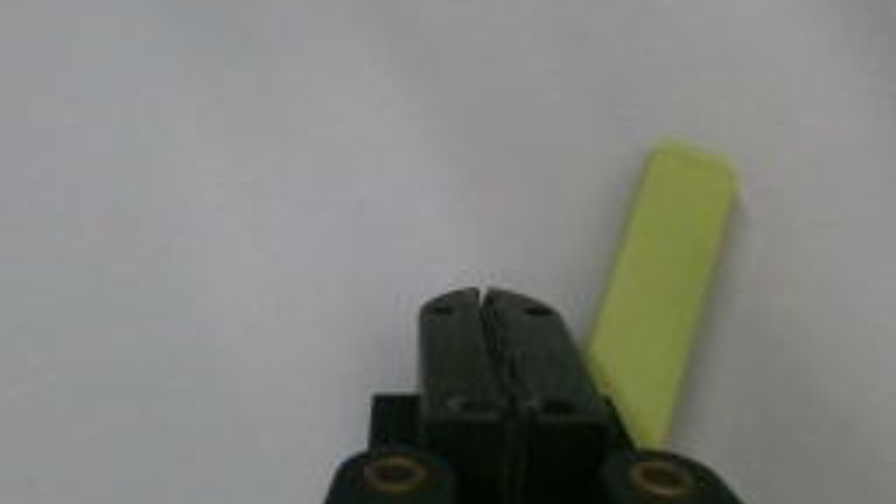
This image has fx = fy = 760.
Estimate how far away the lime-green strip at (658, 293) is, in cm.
11.2
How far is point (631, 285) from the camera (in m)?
0.12
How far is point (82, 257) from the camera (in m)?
0.12
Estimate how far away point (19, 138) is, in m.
0.13
